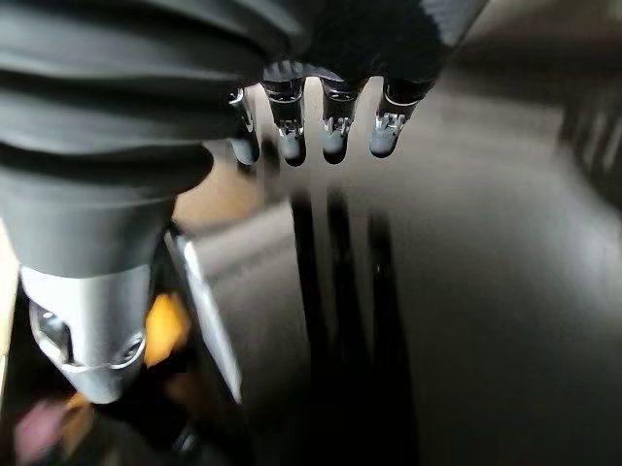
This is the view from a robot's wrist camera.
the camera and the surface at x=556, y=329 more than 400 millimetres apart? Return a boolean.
False
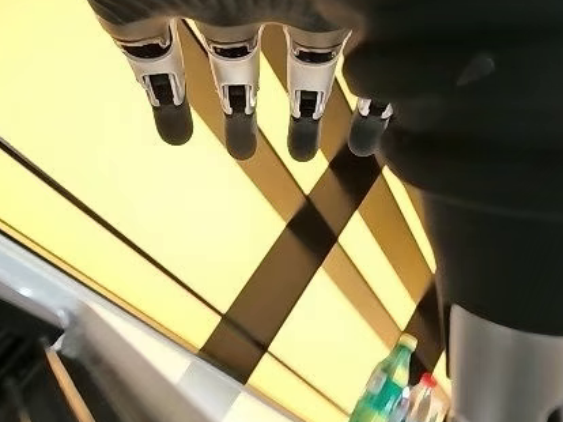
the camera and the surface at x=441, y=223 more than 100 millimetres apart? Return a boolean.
False
